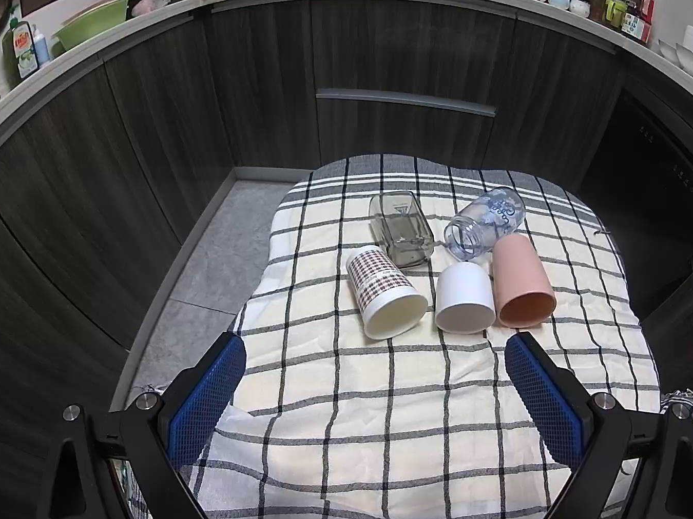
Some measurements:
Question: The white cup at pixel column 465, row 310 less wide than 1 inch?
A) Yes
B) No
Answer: B

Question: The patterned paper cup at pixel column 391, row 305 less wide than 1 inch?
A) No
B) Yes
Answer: A

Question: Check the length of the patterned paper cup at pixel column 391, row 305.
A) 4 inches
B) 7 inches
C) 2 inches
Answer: A

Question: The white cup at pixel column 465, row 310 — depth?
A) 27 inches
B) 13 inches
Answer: B

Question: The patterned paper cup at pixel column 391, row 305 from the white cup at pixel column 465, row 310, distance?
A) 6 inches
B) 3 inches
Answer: B

